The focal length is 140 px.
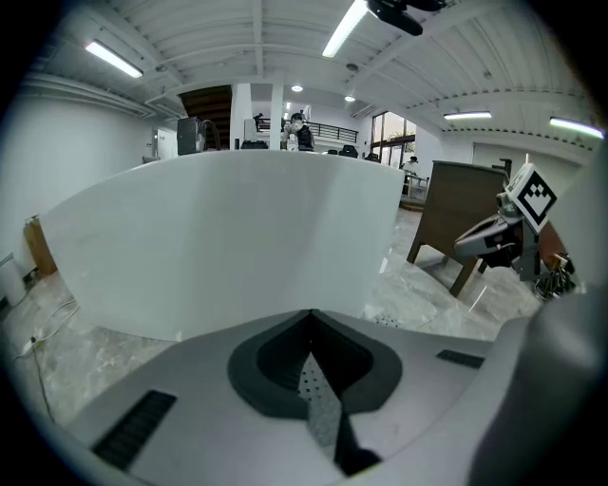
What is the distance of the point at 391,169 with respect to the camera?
328 mm

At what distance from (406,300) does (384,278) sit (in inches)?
7.40

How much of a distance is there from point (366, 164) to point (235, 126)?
136.90 inches

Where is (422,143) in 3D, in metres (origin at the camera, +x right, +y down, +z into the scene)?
(4.343, -3.697, 3.950)

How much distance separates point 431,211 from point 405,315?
717 millimetres

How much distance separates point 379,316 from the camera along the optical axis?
0.551 m

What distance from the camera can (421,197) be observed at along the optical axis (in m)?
4.438

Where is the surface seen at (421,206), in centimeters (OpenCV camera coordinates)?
(348.1, -106.2, 367.5)

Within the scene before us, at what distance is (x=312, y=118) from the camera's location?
651.3cm

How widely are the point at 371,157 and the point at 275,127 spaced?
105.89 inches

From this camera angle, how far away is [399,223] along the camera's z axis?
6.697 feet

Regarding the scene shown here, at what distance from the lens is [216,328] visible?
0.371 meters

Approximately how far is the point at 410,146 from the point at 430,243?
21.958ft

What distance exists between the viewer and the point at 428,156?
12.680 feet

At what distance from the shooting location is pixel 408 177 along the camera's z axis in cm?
406.1

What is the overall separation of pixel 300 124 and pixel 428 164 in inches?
197.99

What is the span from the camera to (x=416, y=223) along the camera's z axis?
2.222 m

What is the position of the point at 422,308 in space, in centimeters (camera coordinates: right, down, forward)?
(60.1, 35.2, 59.5)

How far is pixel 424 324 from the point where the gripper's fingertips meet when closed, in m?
0.742
